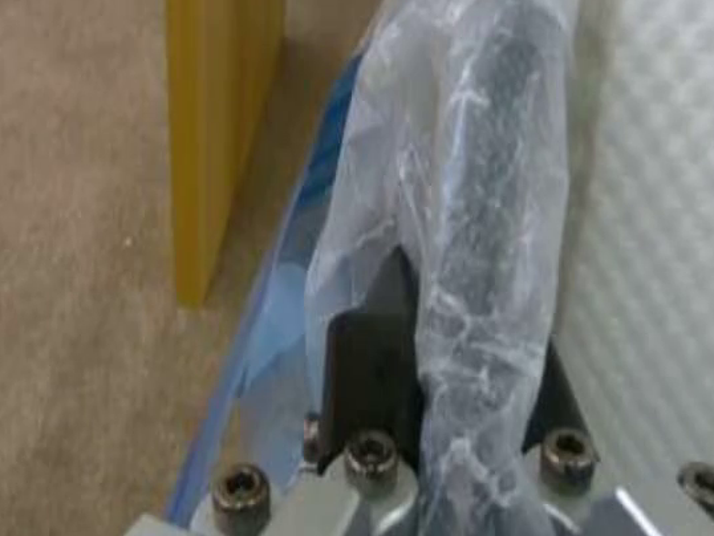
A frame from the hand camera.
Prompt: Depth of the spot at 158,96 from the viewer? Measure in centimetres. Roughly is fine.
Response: That's 74 centimetres.

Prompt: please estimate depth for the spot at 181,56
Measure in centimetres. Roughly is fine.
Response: Roughly 45 centimetres.

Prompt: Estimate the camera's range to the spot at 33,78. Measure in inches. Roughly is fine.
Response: Somewhere near 28 inches.

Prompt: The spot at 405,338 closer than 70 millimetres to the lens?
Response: No.

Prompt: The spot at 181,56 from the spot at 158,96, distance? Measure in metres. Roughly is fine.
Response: Straight line: 0.31 metres.

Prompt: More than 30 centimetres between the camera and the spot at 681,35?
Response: No.

